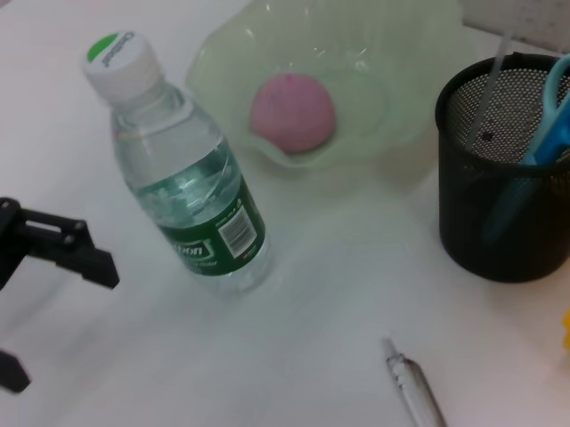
Prompt: Is point [10, 81] less than 40 in out from the lens? Answer yes or no.
Response: Yes

Prompt: How far does point [379, 382] lie from the point of view of this shot? [inches] No need to be exact.
Response: 12 in

Prompt: If I'm looking through this camera, how far away is point [432, 183]? [inches] No need to be exact.
Response: 15 in

